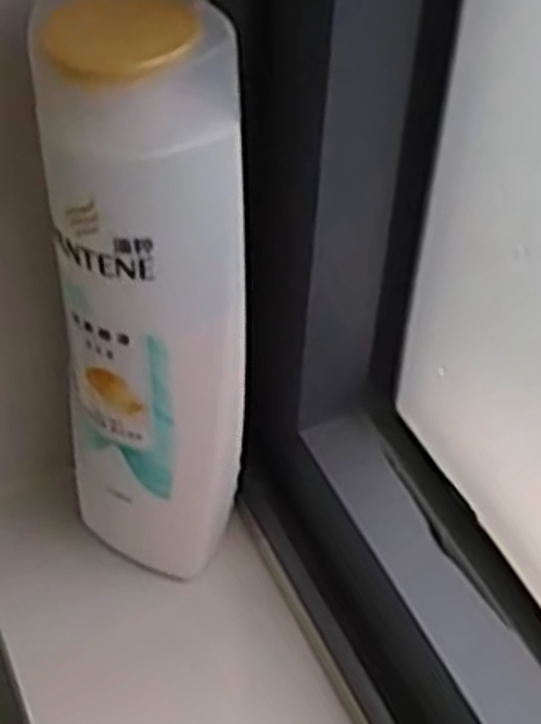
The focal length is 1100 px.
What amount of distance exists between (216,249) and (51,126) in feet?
0.195

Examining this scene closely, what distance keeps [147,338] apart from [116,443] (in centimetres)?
5.3

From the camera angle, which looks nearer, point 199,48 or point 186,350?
point 199,48

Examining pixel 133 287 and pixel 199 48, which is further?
pixel 133 287

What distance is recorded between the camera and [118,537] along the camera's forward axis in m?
0.412

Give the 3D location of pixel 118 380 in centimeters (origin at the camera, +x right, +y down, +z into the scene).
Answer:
(-4.9, 0.6, 35.3)

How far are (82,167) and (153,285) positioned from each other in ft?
0.141

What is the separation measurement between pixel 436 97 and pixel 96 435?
15.8 cm

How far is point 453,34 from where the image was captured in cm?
30.5

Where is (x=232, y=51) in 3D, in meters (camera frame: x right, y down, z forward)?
(-0.010, -0.080, 0.288)

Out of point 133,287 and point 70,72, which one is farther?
point 133,287

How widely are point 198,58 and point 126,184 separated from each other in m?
0.038

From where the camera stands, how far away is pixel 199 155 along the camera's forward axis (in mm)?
296

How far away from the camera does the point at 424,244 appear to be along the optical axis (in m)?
0.355

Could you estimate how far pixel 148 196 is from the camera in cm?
30.0

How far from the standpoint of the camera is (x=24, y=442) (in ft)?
2.251

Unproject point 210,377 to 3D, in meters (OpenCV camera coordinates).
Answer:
(-0.020, 0.005, 0.355)

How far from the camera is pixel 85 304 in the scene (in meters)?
0.333

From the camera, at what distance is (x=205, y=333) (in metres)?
0.341

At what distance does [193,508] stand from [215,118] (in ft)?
0.507

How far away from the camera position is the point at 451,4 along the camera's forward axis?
0.986ft
